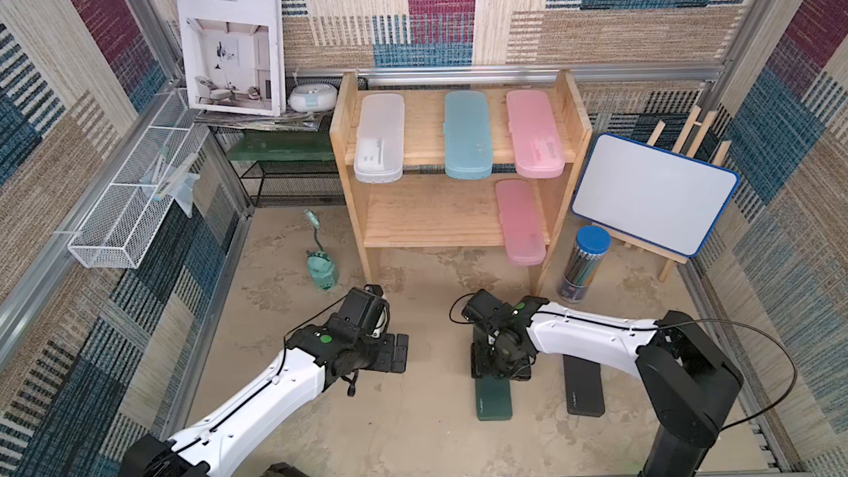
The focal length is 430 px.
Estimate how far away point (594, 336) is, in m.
0.553
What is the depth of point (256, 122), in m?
0.815
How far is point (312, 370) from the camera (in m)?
0.548
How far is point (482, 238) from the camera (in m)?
0.877
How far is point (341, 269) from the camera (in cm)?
108.9
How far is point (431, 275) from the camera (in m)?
1.087
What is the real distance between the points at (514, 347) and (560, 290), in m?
0.402
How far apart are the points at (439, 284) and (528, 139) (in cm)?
47.5
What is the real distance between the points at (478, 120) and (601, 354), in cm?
41.5
